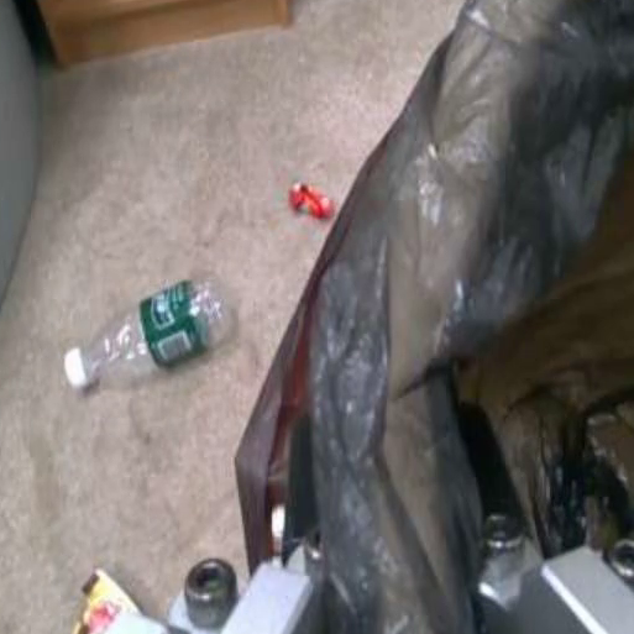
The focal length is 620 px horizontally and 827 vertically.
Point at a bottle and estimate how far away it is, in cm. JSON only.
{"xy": [185, 320], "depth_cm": 68.0}
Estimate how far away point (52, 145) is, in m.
0.975
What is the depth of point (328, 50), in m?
0.993
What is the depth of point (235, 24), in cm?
106.5
